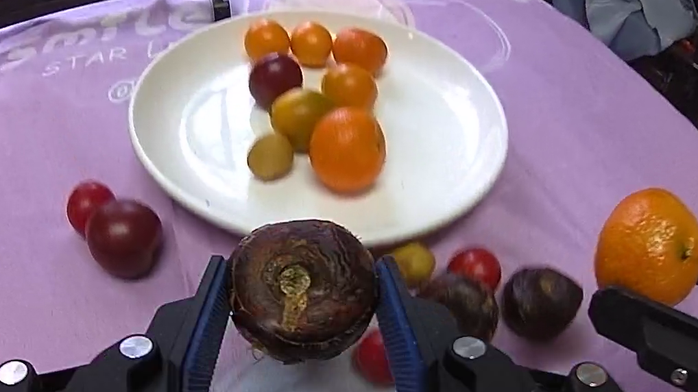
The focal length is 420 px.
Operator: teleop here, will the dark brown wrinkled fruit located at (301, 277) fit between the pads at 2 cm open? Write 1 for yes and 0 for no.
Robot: 0
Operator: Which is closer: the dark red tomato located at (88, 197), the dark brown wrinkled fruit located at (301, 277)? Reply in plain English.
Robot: The dark brown wrinkled fruit is nearer.
